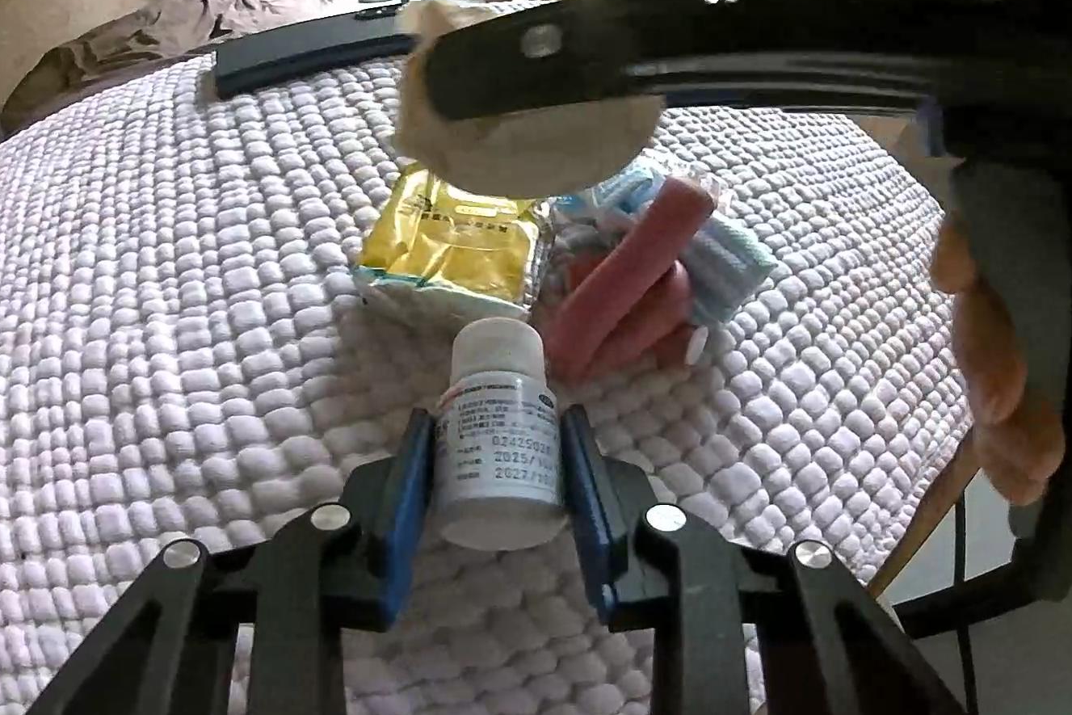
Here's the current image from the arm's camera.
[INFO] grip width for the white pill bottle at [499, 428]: 2.5 cm.
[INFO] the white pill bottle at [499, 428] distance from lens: 9.5 cm.
